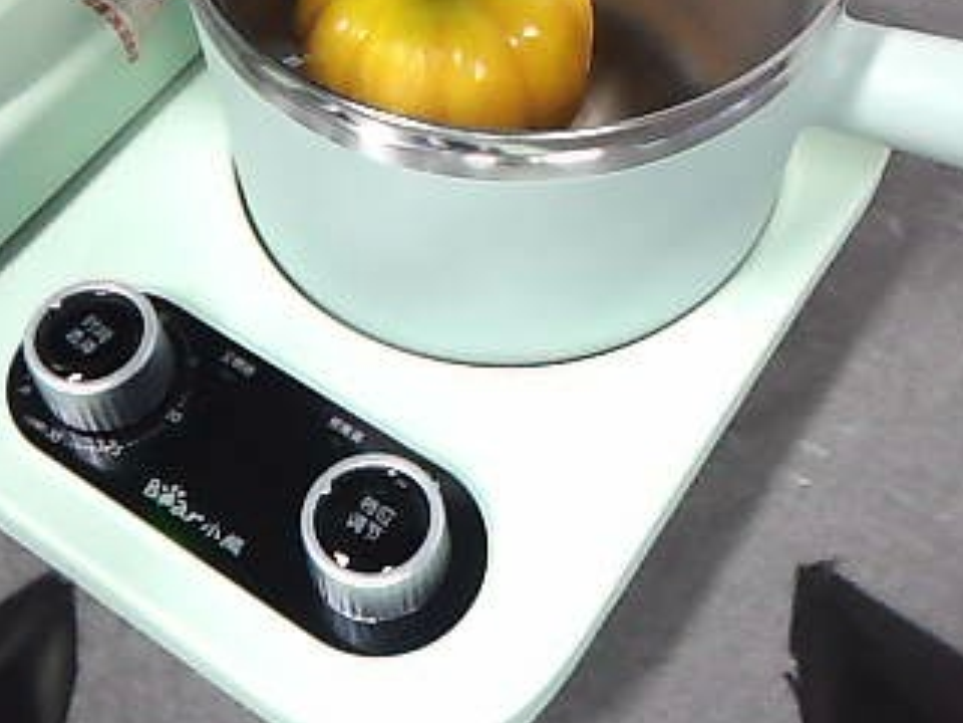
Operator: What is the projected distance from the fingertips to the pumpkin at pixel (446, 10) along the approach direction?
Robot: Around 9.6 inches to go.
